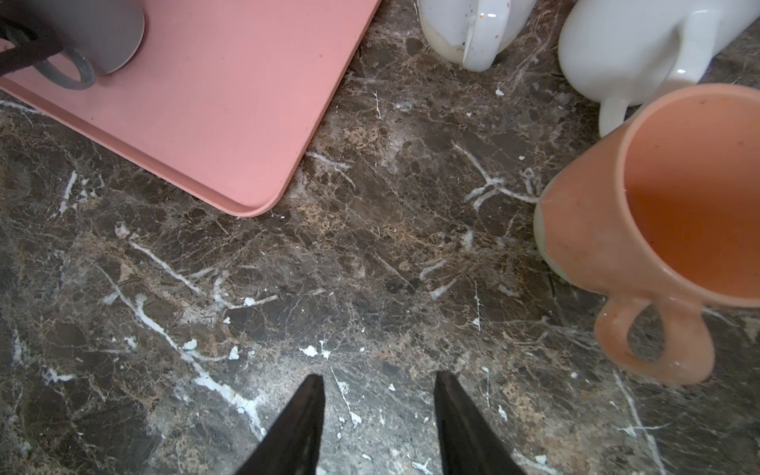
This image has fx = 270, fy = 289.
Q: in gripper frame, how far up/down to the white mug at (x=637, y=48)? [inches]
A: up: 4.3 inches
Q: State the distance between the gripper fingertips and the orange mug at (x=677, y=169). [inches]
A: 8.3 inches
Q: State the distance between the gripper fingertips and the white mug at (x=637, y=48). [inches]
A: 9.4 inches
